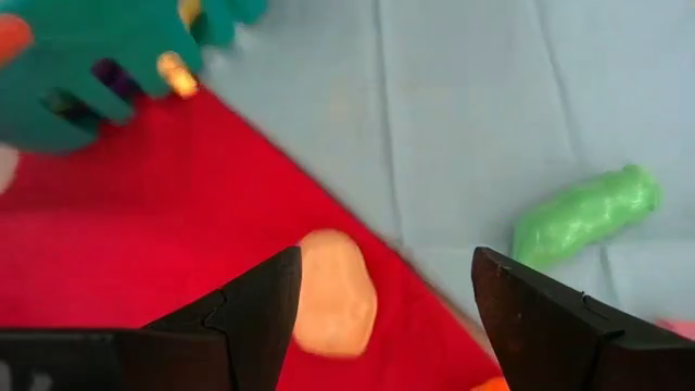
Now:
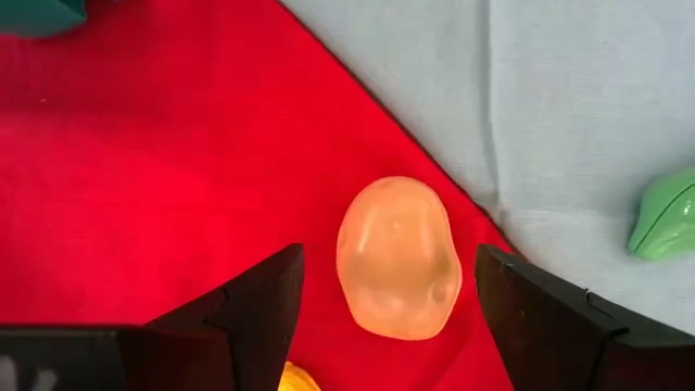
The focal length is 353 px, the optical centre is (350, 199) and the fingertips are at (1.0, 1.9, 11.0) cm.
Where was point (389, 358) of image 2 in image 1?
[327, 373]
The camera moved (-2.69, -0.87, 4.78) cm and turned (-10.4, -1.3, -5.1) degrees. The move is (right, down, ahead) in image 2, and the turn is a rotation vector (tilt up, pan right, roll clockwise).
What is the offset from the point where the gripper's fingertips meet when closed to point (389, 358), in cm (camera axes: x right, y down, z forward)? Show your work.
Match in image 1: (327, 373)
Lens distortion: small
Corrected for the turn = (327, 373) rotated by (10.4, 1.3, 5.1) degrees = (325, 297)
Shift in x = 325 - 389 = -64 px
Pixels from centre = 325 - 350 = -25 px
Depth = (focal length * move right - pixels from centre * move ahead) / shift = (353 * (-2.69) - (-25) * 4.78) / (-64) = (-949.57 - (-119.5)) / (-64) = -830.07 / (-64) = 13.0 cm
Right of the camera = (x - centre x) * depth / focal length = (389 - 350) * 13.0 / 353 = 1.4 cm
Down from the camera = (y - centre y) * depth / focal length = (358 - 199) * 13.0 / 353 = 5.9 cm
Offset = (right, down, depth) - fingertips = (1.4, 5.9, 13.0) - (1.0, 1.9, 11.0) = (0.4, 4.0, 2.0) cm
If I closed now, would that point be between the fingertips? no
